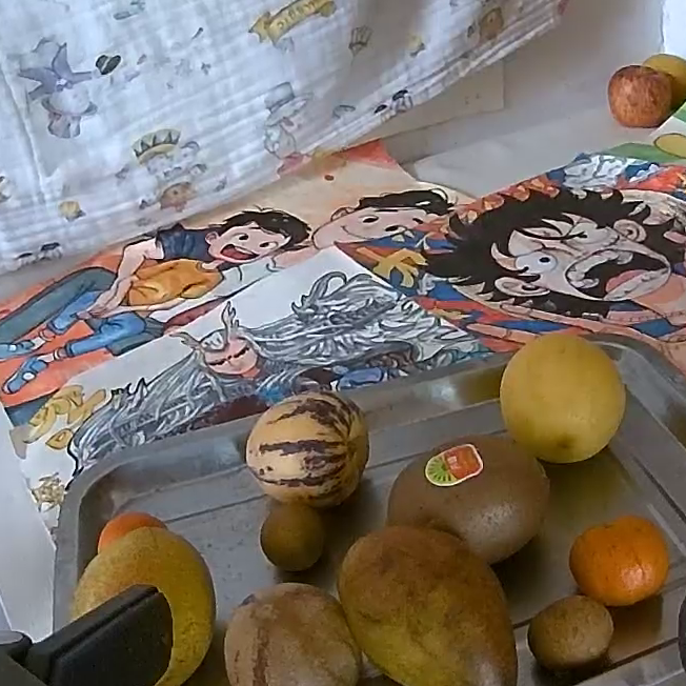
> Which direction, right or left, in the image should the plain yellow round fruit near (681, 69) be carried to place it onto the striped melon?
Left.
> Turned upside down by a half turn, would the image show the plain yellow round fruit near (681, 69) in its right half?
No.
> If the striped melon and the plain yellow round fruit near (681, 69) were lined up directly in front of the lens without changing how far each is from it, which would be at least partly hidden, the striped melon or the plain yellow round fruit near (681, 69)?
The plain yellow round fruit.
